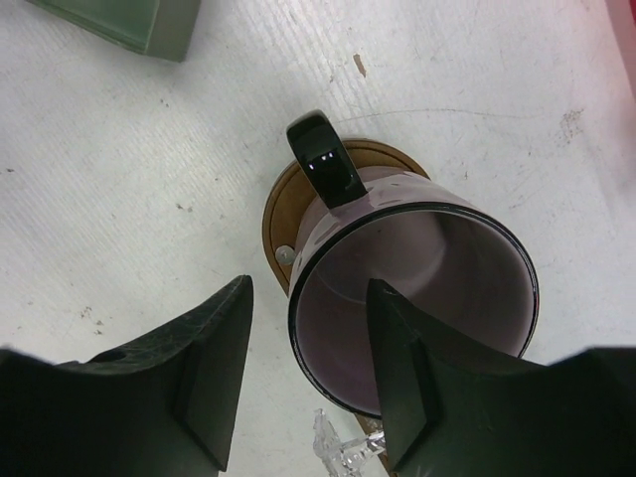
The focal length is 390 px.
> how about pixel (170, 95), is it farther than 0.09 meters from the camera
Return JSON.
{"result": true}
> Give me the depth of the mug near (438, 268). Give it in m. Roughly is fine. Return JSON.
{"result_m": 0.19}
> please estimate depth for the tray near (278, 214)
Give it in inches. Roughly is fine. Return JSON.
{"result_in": 8}
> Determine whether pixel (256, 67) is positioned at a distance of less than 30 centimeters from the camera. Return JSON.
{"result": true}
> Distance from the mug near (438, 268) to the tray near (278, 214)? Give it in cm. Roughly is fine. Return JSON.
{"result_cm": 9}
